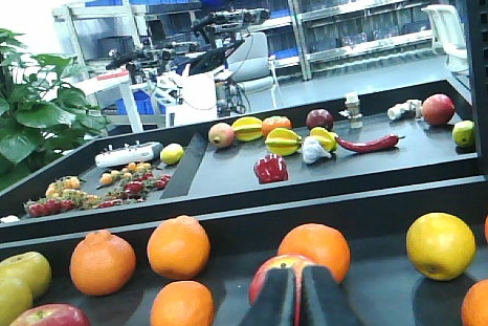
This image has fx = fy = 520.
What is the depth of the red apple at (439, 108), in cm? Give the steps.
Actual size ≈ 7.5 cm
Edges: (422, 112), (453, 106)
Size in pixels = √((453 - 422)² + (112 - 106)²) = 32 px
Distance from the camera = focal length · actual size / size in pixels = 520 · 7.5 / 32 = 121.9 cm
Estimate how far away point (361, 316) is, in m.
0.633
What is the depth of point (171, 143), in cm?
169.0
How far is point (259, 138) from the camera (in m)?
1.612
